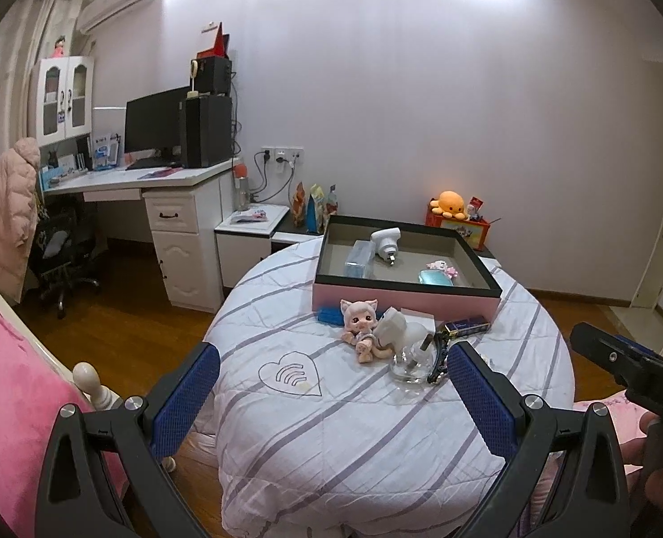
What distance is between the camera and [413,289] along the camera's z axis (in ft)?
1.171

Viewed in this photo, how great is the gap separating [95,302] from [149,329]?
1.843 feet

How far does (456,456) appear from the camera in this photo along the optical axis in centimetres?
19.7

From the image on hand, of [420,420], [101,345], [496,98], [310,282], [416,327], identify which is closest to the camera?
[420,420]

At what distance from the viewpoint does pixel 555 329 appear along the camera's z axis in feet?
1.165

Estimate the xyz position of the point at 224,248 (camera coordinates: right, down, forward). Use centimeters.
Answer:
(-53.9, -10.5, 131.7)

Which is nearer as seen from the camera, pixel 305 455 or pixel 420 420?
pixel 305 455

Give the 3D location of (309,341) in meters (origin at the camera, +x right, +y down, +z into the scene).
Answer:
(-0.027, 0.088, 0.326)

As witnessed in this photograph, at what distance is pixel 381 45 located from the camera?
3.520 ft

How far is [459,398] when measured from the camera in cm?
25.7

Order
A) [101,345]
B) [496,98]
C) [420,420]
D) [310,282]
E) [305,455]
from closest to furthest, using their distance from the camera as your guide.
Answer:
[305,455] < [420,420] < [310,282] < [101,345] < [496,98]

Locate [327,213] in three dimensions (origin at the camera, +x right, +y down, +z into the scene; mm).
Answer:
(-18, -274, 1347)

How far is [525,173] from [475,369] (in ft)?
5.810

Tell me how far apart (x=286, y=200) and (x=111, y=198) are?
39.74 inches

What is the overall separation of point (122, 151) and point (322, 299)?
204.7 centimetres

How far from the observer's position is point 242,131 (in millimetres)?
1374

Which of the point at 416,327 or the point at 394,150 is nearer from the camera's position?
the point at 416,327

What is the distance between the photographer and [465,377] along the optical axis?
0.088m

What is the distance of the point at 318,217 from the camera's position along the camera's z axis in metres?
1.338

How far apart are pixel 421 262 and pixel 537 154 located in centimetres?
145.8

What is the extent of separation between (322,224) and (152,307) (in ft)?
3.557

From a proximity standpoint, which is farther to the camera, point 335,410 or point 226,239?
point 226,239

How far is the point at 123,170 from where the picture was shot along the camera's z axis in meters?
1.296
